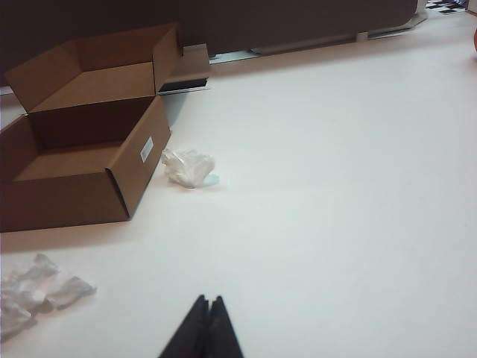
If each half of the frame held a separate inventory, which half's inventory, left or right, would contain the white label at pixel (147, 147)?
Left
If I flick the box at pixel (80, 156) sideways toward whichever left-or-right border of the image is farthest, does it go left or right?
Right
